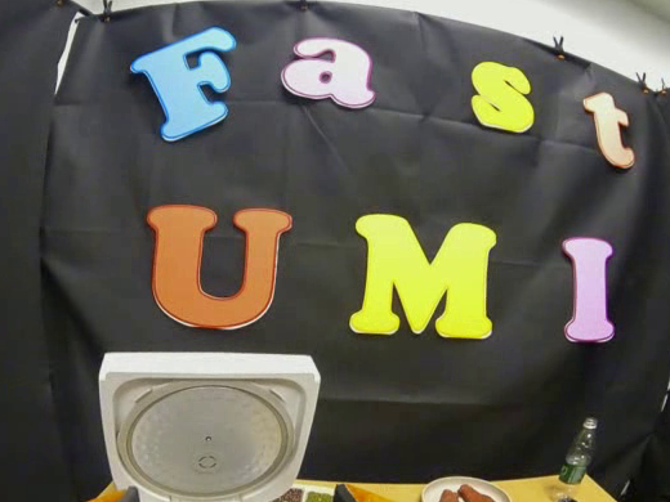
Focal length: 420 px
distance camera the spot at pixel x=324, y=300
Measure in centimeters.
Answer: 87.6cm
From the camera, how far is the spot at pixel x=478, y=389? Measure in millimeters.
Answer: 867mm
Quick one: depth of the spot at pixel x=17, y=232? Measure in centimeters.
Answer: 67.0cm
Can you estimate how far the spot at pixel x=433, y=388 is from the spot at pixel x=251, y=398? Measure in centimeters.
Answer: 59.2cm
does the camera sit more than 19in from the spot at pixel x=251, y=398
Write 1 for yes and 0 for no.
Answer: 0
